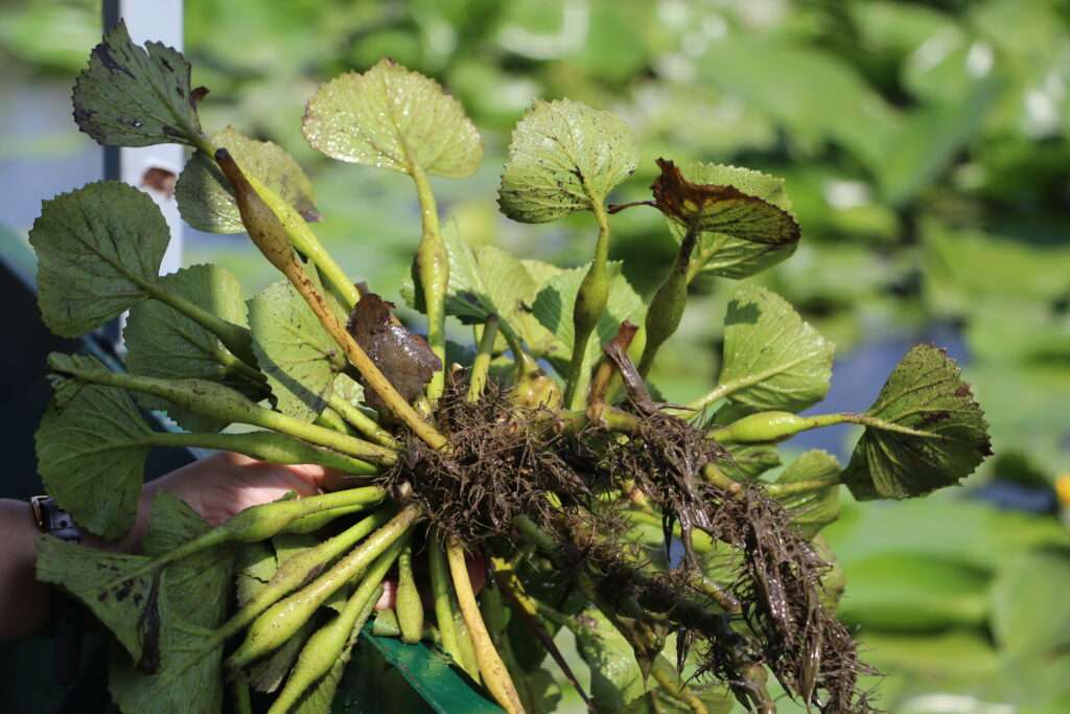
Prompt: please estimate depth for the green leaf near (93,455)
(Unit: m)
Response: Approximately 0.76 metres

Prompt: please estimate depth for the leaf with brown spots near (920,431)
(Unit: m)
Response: Approximately 0.81 metres

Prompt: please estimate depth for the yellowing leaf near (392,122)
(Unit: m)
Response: Approximately 0.89 metres

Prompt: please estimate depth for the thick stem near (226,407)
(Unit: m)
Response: Approximately 0.77 metres

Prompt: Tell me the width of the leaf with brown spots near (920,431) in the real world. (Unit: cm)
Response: Approximately 6 centimetres

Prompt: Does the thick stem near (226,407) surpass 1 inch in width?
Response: No

